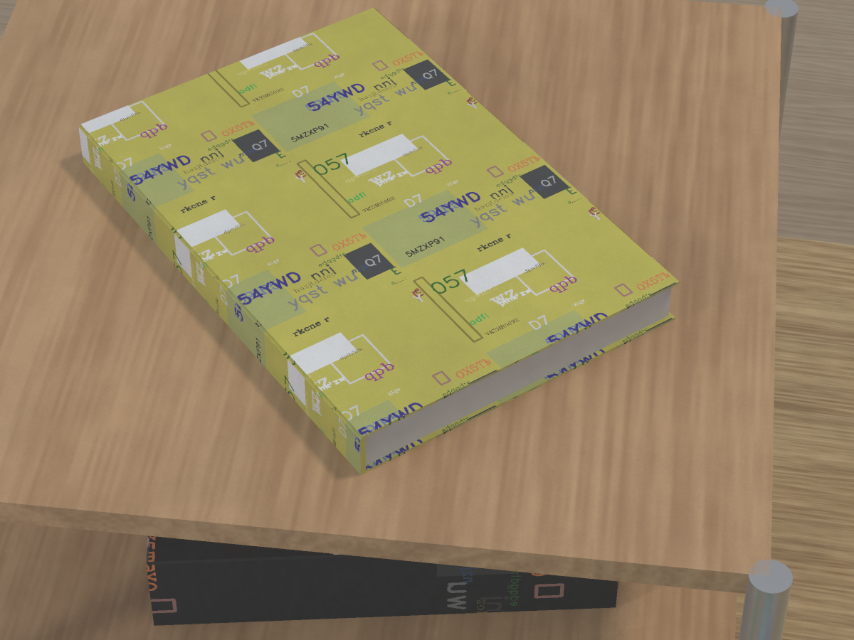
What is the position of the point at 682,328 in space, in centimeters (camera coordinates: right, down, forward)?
(9.1, 0.3, 81.1)

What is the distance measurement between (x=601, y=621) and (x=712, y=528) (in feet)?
0.522

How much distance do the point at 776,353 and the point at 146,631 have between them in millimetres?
450

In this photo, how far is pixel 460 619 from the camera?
2.929 feet

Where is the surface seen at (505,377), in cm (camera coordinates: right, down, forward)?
(2.7, 2.0, 77.8)

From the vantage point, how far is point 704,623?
892mm

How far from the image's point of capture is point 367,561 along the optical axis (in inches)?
34.21

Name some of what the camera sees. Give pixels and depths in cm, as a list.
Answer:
- book (375, 235): 81.8 cm

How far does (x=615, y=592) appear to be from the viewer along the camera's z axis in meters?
0.890

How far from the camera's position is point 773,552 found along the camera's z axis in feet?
3.650

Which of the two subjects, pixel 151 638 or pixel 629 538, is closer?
pixel 629 538

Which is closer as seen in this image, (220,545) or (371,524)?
(371,524)

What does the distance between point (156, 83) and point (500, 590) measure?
243mm

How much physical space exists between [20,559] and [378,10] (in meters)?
0.268

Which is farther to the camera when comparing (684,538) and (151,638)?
(151,638)

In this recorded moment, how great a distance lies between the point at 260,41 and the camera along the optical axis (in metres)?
0.931

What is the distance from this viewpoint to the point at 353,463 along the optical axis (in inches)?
29.96

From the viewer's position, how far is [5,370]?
2.607 feet
